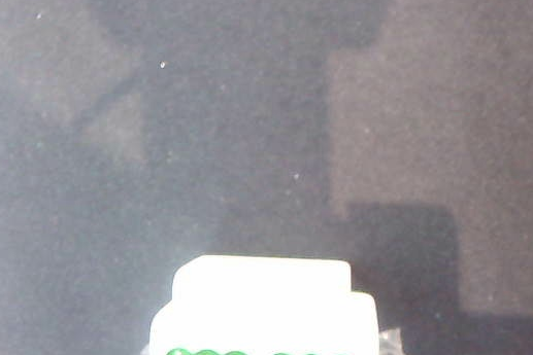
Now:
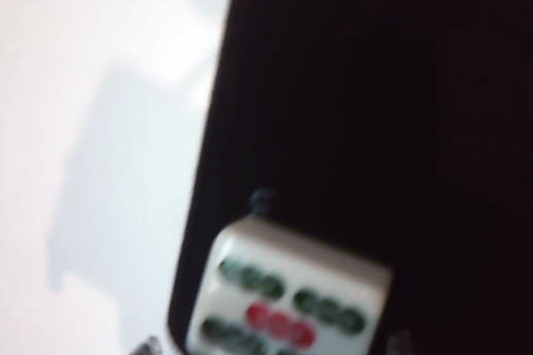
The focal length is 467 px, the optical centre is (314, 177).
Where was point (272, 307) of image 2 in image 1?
moved
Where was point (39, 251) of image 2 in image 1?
out of view
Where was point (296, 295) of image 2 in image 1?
moved
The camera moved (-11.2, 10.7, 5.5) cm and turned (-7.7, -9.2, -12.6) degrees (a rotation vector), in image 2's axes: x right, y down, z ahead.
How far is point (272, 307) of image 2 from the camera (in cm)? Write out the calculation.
Same point in image 1: it moved, so can't triangulate
Estimated depth: about 11.5 cm
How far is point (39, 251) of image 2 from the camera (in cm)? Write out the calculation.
Same point in image 1: out of view, so can't triangulate
Estimated depth: about 16.6 cm
